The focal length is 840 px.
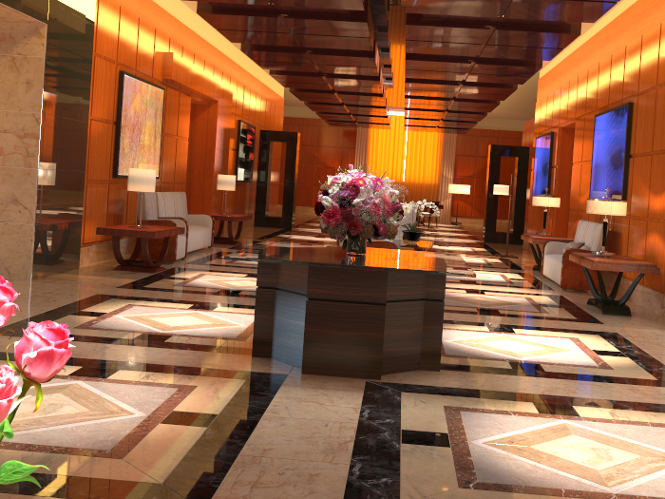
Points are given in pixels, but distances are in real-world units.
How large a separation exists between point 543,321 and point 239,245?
797 cm

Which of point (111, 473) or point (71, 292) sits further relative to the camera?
point (71, 292)

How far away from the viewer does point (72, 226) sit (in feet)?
33.2

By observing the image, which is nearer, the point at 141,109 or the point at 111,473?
the point at 111,473

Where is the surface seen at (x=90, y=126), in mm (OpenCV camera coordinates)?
(-3028, -1538, 10561)

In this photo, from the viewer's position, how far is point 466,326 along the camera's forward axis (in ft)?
25.9

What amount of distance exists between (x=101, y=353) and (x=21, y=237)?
12.6ft

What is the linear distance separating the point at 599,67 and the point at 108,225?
781 cm

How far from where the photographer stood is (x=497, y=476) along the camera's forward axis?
3.80 meters

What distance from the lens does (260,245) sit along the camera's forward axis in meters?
6.39

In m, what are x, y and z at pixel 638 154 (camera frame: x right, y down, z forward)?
(3.93, -1.22, 10.63)

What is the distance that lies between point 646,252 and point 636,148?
4.84 ft

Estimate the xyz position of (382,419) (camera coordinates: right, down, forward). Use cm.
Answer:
(27, 91, 460)

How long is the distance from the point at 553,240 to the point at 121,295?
709 centimetres

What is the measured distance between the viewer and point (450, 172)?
3257 cm

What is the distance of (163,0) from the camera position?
521 inches

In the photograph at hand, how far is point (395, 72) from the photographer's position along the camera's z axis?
21.2 meters

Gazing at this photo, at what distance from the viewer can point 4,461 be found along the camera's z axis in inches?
143

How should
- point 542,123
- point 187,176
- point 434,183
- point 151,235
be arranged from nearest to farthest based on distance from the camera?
point 151,235 < point 187,176 < point 542,123 < point 434,183

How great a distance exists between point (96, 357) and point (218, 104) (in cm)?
1169

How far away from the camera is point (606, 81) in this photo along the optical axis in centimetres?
1249

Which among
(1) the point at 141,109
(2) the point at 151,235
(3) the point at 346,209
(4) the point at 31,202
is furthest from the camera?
(1) the point at 141,109

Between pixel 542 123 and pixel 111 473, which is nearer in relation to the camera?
pixel 111 473
